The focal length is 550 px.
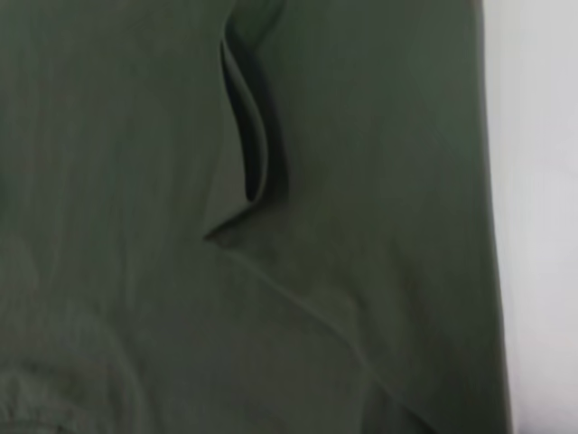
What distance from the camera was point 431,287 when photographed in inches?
8.10

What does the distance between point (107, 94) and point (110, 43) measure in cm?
3.2

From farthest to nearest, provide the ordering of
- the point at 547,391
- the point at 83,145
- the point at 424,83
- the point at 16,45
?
the point at 16,45
the point at 83,145
the point at 424,83
the point at 547,391

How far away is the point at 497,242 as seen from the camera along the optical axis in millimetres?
198

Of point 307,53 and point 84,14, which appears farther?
point 84,14

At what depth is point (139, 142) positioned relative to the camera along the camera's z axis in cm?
30.2

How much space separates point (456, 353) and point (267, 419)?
87 mm

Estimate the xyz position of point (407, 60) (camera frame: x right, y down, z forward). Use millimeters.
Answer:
(46, -64, 224)

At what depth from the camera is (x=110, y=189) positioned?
1.019ft

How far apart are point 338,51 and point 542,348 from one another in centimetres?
14.5

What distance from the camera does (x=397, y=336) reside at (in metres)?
0.210

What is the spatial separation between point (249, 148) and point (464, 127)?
96 mm

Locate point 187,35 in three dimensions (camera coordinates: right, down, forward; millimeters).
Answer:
(-58, -99, 297)

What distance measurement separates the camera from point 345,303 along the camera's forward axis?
0.731 feet

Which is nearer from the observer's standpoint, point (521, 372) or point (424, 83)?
point (521, 372)

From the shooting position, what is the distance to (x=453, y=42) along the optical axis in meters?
0.216

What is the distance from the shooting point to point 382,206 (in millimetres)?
219

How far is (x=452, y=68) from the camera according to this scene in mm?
214

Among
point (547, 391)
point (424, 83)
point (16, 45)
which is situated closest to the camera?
point (547, 391)

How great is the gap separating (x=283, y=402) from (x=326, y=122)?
0.121 m

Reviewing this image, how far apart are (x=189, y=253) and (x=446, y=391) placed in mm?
137

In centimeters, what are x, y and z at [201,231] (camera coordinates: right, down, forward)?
(-4.5, 0.7, 26.8)
